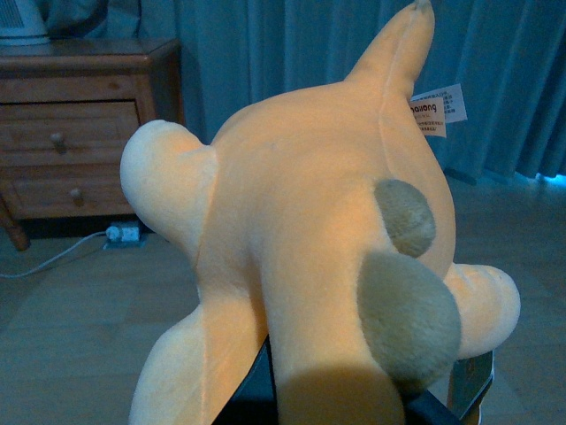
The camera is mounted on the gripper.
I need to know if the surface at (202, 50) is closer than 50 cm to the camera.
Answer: No.
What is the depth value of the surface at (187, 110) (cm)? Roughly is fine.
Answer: 126 cm.
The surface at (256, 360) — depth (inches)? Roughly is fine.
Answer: 3 in.
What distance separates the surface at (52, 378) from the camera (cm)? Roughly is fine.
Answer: 69 cm.
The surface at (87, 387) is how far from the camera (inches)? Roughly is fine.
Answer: 27 in.
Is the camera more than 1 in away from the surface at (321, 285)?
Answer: Yes.
